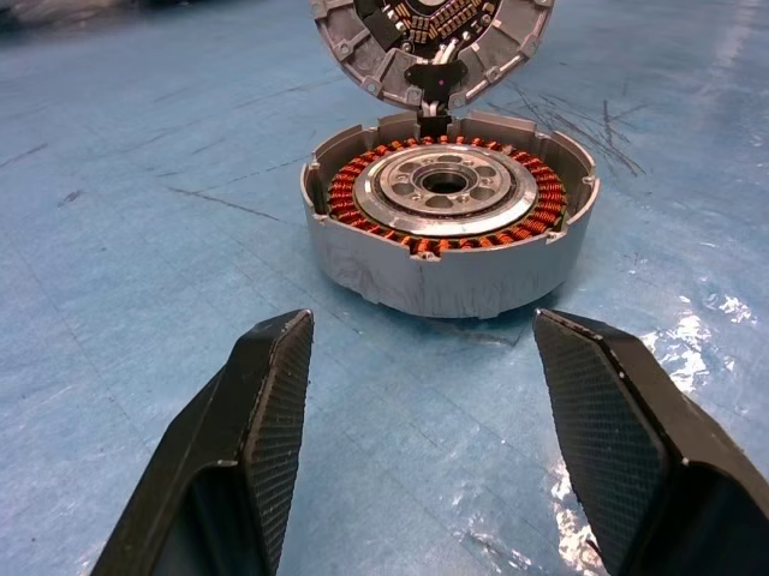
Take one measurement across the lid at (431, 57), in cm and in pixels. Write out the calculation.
Actual size: about 7.4 cm
Opposite edges: (335, 57), (529, 57)
Size in the image = 529 - 335 = 194 px
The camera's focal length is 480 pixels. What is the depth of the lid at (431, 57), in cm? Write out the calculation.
Distance = focal length * actual size / size in the image = 480 * 7.4 / 194 = 18.3 cm
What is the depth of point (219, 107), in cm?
29.2
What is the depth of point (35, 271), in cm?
17.8
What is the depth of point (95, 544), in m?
0.104
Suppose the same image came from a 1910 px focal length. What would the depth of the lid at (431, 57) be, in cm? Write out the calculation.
Distance = focal length * actual size / size in the image = 1910 * 7.4 / 194 = 72.9 cm
